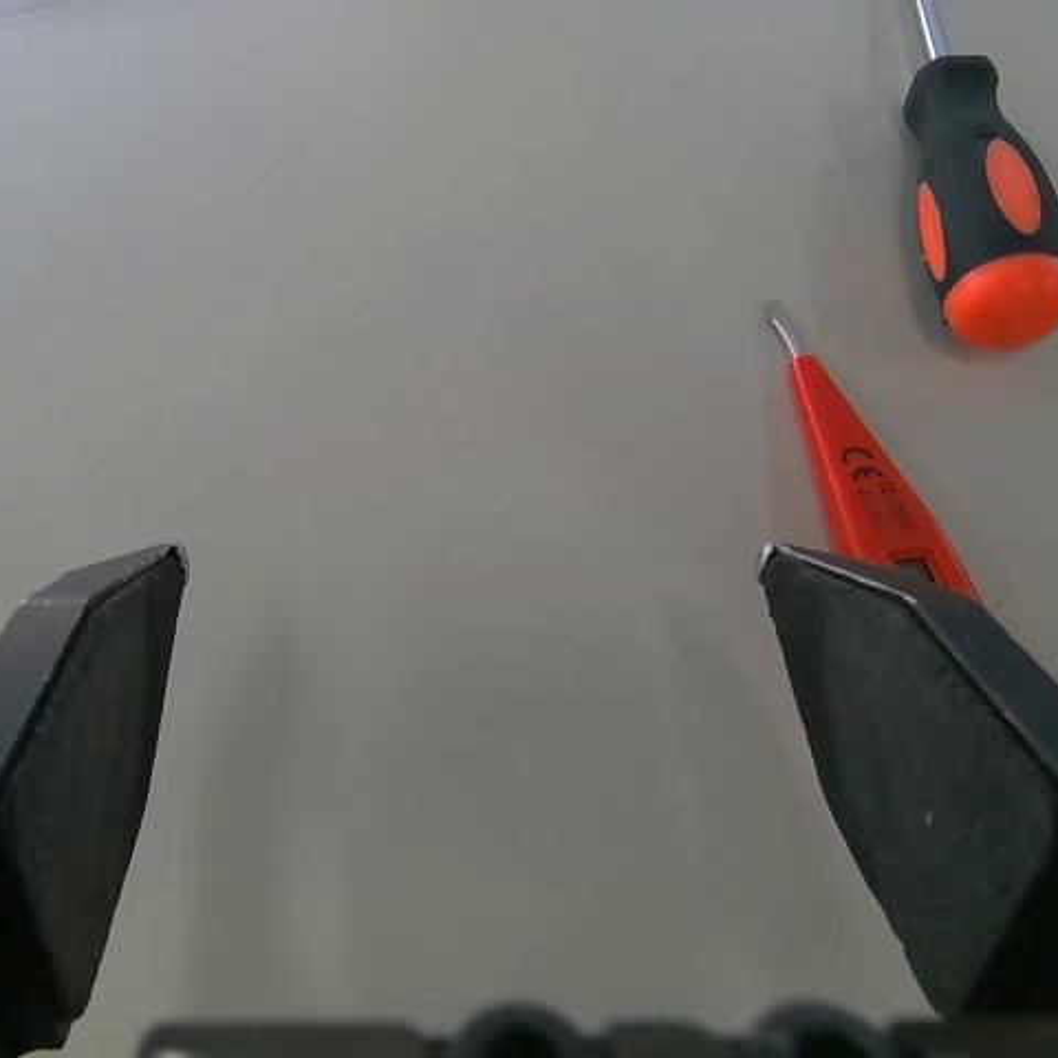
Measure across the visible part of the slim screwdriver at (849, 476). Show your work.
Actual size ≈ 1.4 cm
Endpoints: (820, 498), (886, 450)
Size in pixels = √((886 − 820)² + (498 − 450)²) = 82 px
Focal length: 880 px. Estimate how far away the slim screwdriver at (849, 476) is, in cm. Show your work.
Distance = focal length × actual size / size in pixels = 880 × 1.4 / 82 = 15.0 cm
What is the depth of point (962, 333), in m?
0.16
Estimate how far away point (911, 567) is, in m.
0.14
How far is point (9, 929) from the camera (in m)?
0.06
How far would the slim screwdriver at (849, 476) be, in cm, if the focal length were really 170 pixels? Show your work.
Distance = focal length × actual size / size in pixels = 170 × 1.4 / 82 = 2.9 cm
